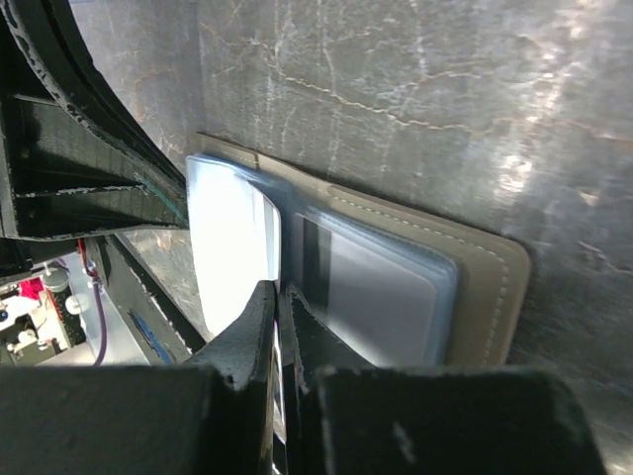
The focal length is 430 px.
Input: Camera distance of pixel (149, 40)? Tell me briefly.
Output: Depth: 204 mm.
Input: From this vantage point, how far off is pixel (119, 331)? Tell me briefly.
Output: About 530 mm from the camera.
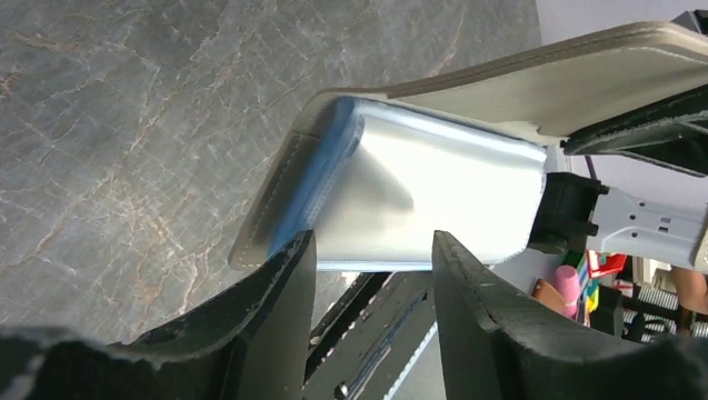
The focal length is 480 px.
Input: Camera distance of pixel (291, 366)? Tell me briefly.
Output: Depth: 104 mm.
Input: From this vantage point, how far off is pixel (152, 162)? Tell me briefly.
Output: About 302 mm from the camera.
